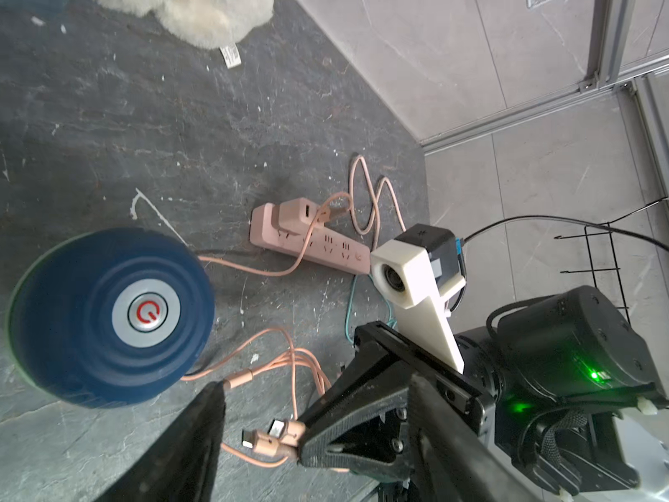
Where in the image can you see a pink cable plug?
(275, 438)

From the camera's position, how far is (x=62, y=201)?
0.187 m

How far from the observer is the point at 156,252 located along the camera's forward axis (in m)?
0.134

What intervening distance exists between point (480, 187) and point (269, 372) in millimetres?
773

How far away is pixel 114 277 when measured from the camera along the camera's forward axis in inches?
4.71

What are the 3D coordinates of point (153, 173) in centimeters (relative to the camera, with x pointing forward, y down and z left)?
(23.9, -6.5, 16.3)

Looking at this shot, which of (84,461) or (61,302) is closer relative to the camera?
(61,302)

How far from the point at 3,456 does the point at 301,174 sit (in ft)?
1.179

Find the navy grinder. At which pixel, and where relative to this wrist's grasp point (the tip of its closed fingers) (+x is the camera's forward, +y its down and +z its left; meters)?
(110, 312), offset (0.021, -0.021, 0.092)

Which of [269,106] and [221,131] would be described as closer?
[221,131]

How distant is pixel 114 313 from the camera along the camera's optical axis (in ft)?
0.389

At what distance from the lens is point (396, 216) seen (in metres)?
0.653

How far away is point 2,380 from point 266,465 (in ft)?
0.783

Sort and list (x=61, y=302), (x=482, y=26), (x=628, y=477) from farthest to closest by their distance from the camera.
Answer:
(x=482, y=26)
(x=628, y=477)
(x=61, y=302)

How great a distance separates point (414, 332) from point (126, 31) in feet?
1.108

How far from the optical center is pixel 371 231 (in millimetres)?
547

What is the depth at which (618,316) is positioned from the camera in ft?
0.644

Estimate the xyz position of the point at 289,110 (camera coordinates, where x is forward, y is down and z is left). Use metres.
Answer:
(0.395, -0.191, 0.066)

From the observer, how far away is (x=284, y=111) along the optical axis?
387mm
